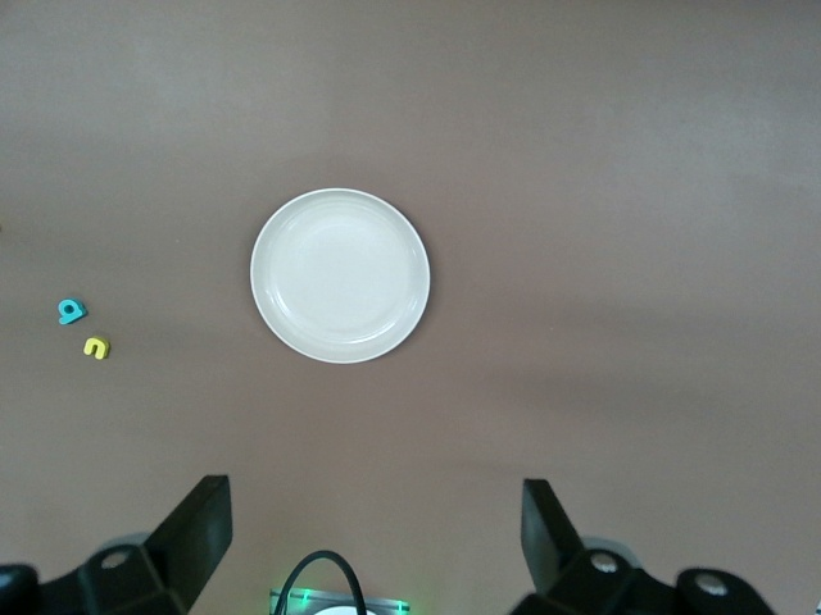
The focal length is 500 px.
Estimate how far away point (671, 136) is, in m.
0.535
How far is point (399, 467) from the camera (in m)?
0.641
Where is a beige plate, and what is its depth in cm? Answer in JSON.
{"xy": [340, 274], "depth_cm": 57.2}
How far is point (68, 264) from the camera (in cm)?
57.4
